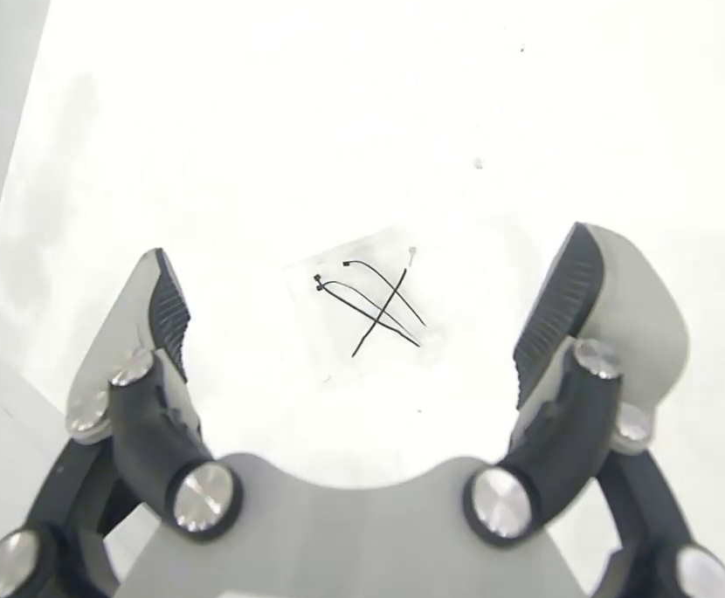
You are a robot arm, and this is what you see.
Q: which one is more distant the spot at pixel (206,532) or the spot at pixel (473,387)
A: the spot at pixel (473,387)
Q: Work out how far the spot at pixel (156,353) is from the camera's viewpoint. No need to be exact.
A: approximately 9 centimetres
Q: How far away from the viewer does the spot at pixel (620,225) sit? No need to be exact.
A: approximately 24 centimetres
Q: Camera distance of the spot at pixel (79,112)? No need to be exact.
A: approximately 40 centimetres
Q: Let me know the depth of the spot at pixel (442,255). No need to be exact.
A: approximately 28 centimetres
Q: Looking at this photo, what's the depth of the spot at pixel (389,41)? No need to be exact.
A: approximately 27 centimetres
